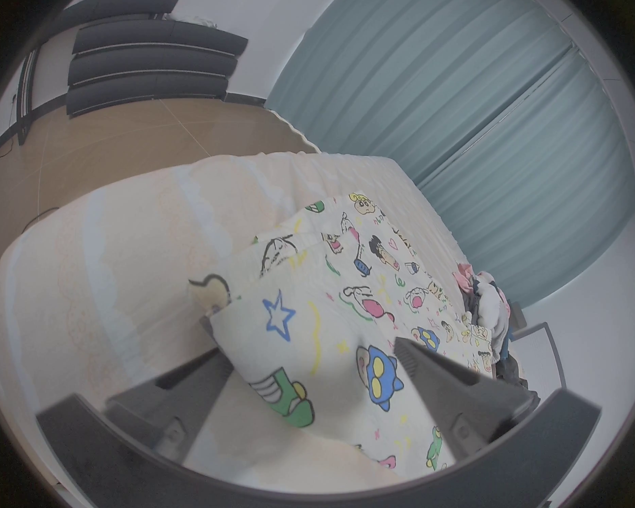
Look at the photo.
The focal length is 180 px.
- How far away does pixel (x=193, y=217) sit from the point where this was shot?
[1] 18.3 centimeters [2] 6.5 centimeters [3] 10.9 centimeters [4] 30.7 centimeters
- [3] 10.9 centimeters
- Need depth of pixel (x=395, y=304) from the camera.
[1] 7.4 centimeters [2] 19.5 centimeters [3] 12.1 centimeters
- [2] 19.5 centimeters
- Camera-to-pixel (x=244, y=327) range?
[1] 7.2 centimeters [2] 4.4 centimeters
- [1] 7.2 centimeters
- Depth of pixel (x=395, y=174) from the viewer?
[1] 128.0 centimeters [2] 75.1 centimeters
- [2] 75.1 centimeters
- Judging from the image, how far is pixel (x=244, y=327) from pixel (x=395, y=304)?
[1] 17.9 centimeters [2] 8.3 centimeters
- [1] 17.9 centimeters
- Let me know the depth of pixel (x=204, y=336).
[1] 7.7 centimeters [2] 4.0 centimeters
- [1] 7.7 centimeters
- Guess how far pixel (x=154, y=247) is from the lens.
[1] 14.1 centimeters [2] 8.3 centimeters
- [2] 8.3 centimeters
